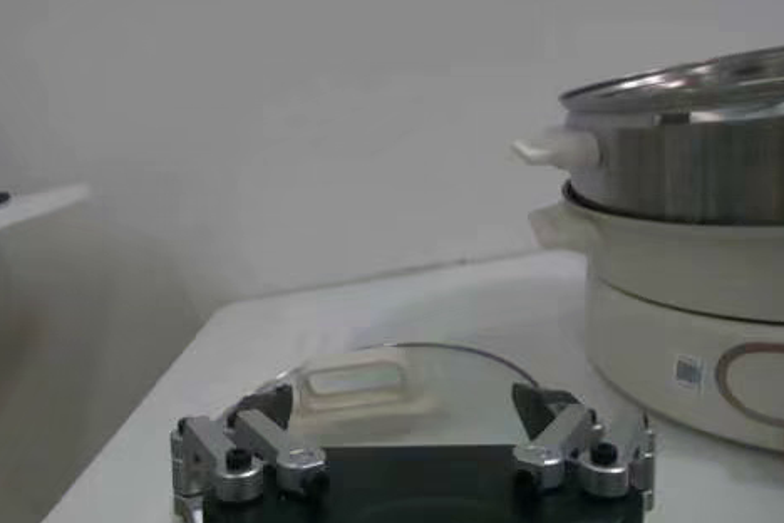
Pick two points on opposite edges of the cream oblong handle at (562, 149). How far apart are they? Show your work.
Actual size ≈ 5.9 cm
Opposite edges: (513, 149), (598, 149)
Size in pixels = 598 - 513 = 85 px
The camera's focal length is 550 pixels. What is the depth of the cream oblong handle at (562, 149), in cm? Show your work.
Depth = focal length * actual size / size in pixels = 550 * 5.9 / 85 = 38.2 cm
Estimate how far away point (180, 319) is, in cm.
82.4
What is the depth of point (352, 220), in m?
0.759
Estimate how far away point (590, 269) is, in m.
0.412
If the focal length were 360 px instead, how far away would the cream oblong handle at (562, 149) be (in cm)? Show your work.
Depth = focal length * actual size / size in pixels = 360 * 5.9 / 85 = 25.0 cm
